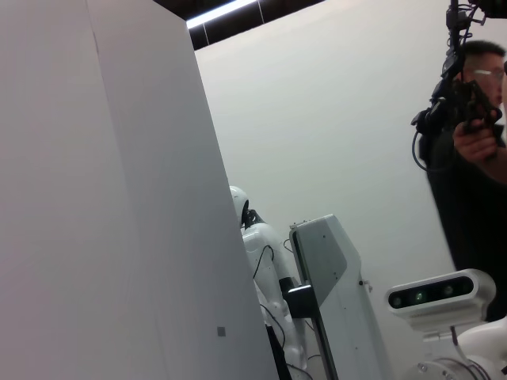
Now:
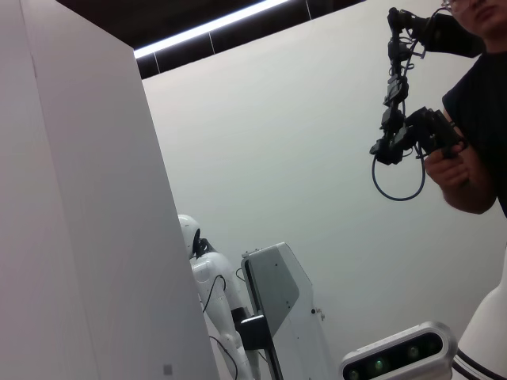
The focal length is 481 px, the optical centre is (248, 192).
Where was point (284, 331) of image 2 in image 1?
[331, 301]
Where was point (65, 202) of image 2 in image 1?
[126, 172]
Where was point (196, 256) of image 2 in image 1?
[244, 226]
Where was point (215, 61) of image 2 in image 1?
[264, 31]
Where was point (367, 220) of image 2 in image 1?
[418, 193]
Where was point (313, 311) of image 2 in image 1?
[360, 283]
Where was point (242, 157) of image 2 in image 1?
[291, 129]
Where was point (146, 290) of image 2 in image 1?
[200, 256]
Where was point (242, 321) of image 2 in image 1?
[290, 291]
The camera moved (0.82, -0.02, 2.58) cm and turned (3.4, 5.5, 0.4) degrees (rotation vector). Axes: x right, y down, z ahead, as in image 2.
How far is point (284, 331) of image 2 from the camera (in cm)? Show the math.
In image 1: (331, 301)
Lens distortion: small
Corrected for the turn = (331, 301) rotated by (-3.4, -5.5, -0.4) degrees = (286, 330)
Parallax in x = 286 - 284 = 2 px, too small to triangulate
Depth by eye ≈ 215.4 cm
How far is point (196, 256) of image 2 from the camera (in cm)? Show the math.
In image 1: (244, 226)
Lens distortion: small
Corrected for the turn = (244, 226) rotated by (-3.4, -5.5, -0.4) degrees = (198, 255)
Parallax in x = 198 - 196 = 2 px, too small to triangulate
Depth by eye ≈ 240.3 cm
